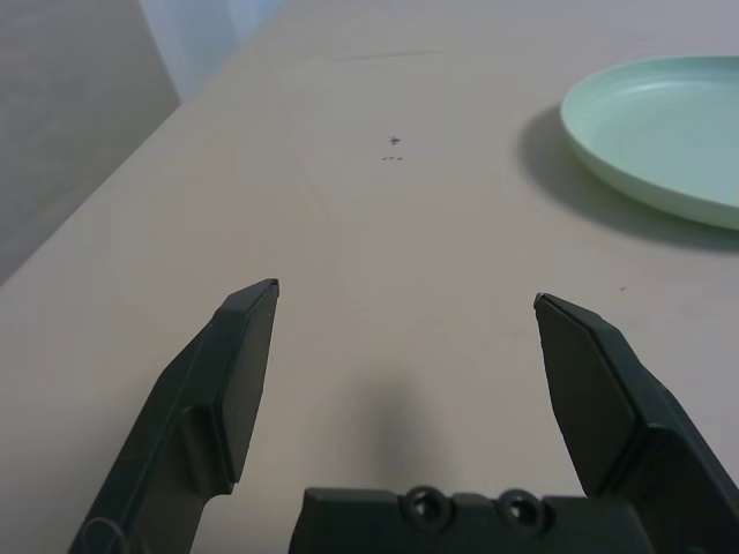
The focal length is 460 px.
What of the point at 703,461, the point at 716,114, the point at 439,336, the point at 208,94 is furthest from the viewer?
the point at 208,94

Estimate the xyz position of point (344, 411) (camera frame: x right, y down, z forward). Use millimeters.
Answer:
(-10, 54, 187)

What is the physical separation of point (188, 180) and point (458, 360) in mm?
249

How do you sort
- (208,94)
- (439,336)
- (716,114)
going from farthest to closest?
(208,94) → (716,114) → (439,336)

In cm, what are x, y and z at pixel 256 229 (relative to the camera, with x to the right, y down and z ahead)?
(-7.0, -3.1, 28.7)

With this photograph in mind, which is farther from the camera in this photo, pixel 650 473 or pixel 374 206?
pixel 374 206

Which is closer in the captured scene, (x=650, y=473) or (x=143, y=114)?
(x=650, y=473)

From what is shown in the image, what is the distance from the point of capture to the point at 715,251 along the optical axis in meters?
0.217

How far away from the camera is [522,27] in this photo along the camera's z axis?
46.4 cm

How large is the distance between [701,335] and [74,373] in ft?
0.932

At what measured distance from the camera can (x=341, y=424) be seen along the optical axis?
0.183 meters

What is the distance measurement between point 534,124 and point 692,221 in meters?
0.131

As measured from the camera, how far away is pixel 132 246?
289mm

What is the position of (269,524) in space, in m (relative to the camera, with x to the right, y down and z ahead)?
(-0.034, 0.085, 0.158)

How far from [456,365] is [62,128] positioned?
0.560m

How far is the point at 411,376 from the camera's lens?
0.636 feet

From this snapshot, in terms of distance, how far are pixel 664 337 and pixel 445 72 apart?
0.317 meters

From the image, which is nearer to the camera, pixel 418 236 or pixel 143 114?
pixel 418 236

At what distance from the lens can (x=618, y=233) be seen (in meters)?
0.237

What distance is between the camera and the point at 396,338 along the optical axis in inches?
8.29

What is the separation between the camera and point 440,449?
0.552ft

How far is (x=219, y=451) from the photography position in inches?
3.30

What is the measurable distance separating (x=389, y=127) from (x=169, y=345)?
0.758 feet
